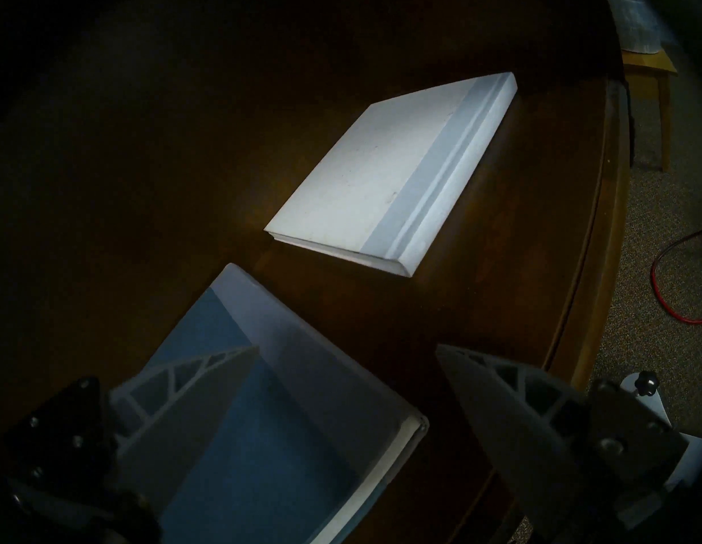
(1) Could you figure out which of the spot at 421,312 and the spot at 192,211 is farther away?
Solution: spot at 192,211
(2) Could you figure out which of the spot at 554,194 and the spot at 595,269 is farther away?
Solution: spot at 554,194
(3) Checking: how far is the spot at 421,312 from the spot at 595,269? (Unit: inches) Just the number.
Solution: 3.9
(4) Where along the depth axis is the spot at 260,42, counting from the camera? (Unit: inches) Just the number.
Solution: 10.2
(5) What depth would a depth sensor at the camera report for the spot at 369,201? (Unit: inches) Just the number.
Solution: 9.0
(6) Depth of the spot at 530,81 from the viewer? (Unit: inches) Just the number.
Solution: 9.7
